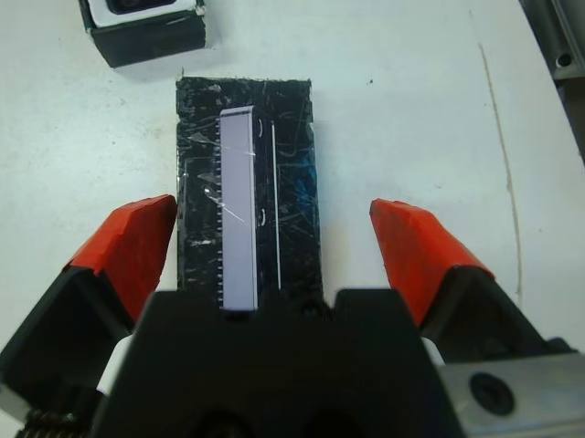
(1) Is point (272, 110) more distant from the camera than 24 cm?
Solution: no
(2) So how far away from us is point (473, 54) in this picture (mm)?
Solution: I'd say 160 mm.
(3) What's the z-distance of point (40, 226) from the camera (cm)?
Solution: I'd estimate 12.3 cm.
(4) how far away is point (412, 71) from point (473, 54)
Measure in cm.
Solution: About 4.3 cm, straight-line.
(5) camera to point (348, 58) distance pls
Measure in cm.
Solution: 15.0 cm from the camera.
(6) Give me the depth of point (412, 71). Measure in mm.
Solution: Point (412, 71) sits about 154 mm away.
